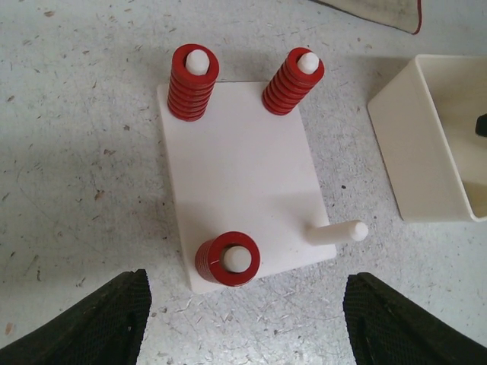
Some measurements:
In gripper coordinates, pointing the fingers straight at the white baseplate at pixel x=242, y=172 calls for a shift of 7 millimetres left and 20 millimetres down.
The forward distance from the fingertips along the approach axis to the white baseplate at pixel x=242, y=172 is 144 millimetres.
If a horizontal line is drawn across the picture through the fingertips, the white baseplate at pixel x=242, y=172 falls above it.
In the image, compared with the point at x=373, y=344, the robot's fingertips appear higher.
